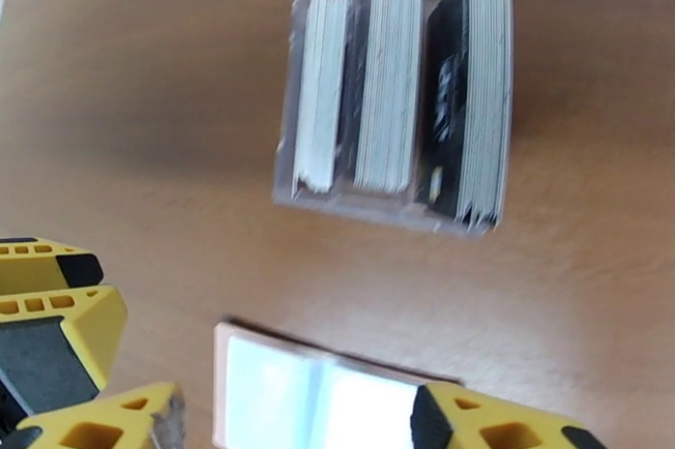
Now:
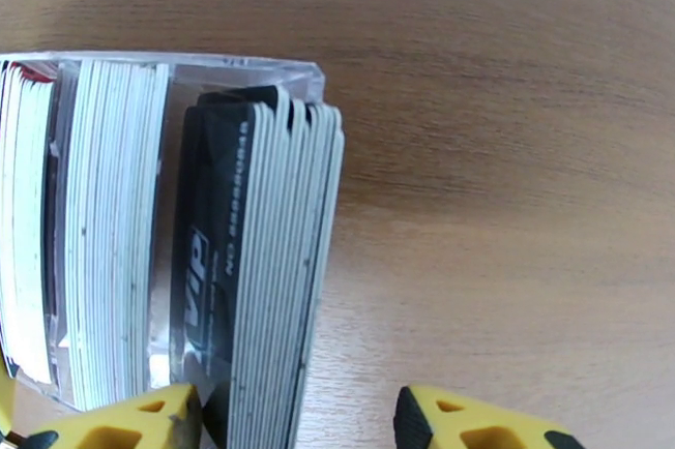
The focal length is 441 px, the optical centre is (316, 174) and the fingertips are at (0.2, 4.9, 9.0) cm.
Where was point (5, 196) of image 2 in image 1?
[316, 55]
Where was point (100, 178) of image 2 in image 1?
[389, 27]
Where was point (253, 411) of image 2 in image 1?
[478, 154]
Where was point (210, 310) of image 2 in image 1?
[452, 102]
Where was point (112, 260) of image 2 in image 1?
[396, 68]
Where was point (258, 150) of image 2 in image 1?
out of view
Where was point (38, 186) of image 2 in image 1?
[340, 50]
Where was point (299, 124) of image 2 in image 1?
out of view
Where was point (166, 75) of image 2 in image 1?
out of view
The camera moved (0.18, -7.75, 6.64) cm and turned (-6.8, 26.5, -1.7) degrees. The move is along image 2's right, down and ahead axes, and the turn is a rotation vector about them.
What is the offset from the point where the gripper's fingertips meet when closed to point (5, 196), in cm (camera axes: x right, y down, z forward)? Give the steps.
Match in image 1: (316, 55)
Lens distortion: small
Without the rotation = (316, 55) rotated by (6.8, -26.5, 1.7) degrees = (96, -26)
Shift in y = -26 - 196 = -222 px
Pixels from centre = -26 - 174 = -200 px
Depth = (focal length * move down - pixels from centre * move ahead) / shift = (441 * (-7.75) - (-200) * 6.64) / (-222) = (-3417.75 - (-1328)) / (-222) = -2089.75 / (-222) = 9.4 cm
Right of the camera ~ -8.3 cm
Down from the camera ~ 0.6 cm
From the fingertips = (right, down, depth) - fingertips = (-8.3, 0.6, 9.4) - (0.2, 4.9, 9.0) = (-8.5, -4.3, 0.4) cm
Between the fingers? no
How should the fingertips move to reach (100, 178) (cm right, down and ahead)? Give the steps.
Match in image 1: (389, 27)
Lens distortion: small
Without the rotation = (389, 27) rotated by (6.8, -26.5, 1.7) degrees = (184, -41)
Shift in y = -41 - 178 = -219 px
Pixels from centre = -41 - 174 = -215 px
Depth = (focal length * move down - pixels from centre * move ahead) / shift = (441 * (-7.75) - (-215) * 6.64) / (-219) = (-3417.75 - (-1427.6)) / (-219) = -1990.15 / (-219) = 9.1 cm
Right of the camera ~ -4.9 cm
Down from the camera ~ 0.1 cm
From the fingertips = (right, down, depth) - fingertips = (-4.9, 0.1, 9.1) - (0.2, 4.9, 9.0) = (-5.1, -4.8, 0.1) cm
Between the fingers? no
